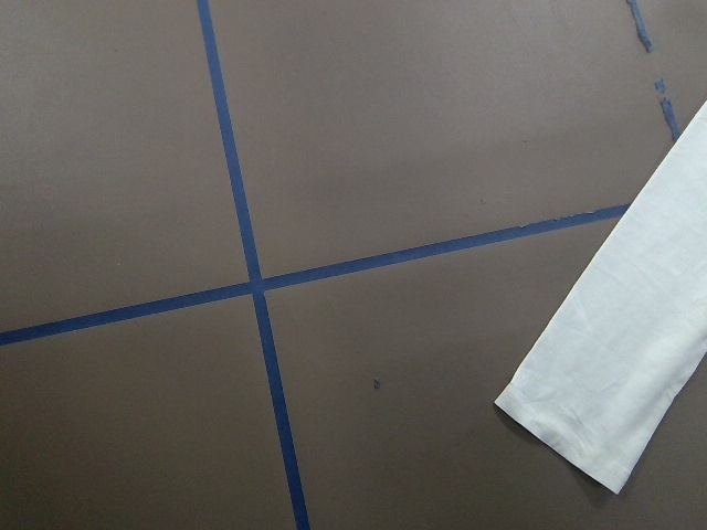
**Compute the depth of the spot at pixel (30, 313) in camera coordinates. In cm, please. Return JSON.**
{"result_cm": 40.5}

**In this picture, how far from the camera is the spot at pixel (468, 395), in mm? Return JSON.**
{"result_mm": 418}

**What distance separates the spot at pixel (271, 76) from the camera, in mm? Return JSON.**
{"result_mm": 454}

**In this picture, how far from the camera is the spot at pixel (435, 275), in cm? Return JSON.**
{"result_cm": 43.3}

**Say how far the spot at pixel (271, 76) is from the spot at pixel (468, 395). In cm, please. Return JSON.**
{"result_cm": 32.2}

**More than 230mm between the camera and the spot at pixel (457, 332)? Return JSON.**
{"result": true}

